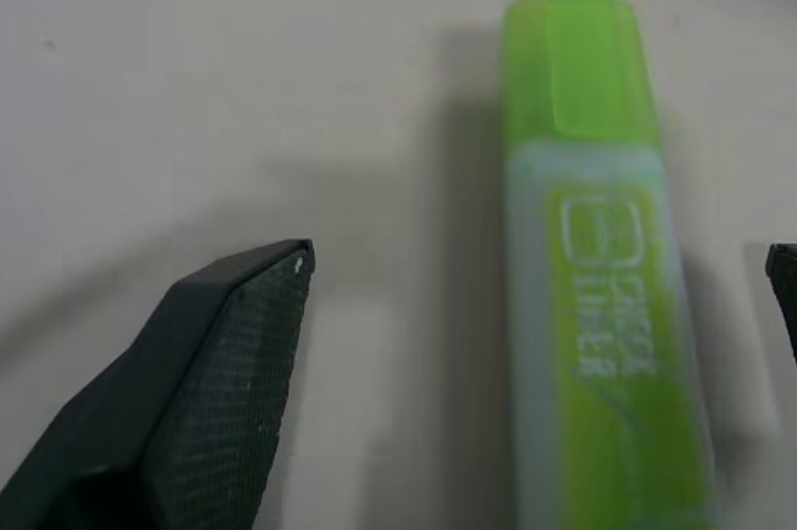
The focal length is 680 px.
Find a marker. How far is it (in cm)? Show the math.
Location: (602, 311)
Edges: (509, 311), (686, 304)
Apparent size = sqrt((686 - 509)^2 + (311 - 304)^2) = 177 px
True size: about 2.3 cm
Distance from the camera = focal length * true size / apparent size = 680 * 2.3 / 177 = 8.8 cm
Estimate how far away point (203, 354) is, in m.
0.07
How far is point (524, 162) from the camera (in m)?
0.10
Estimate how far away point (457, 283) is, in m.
0.11
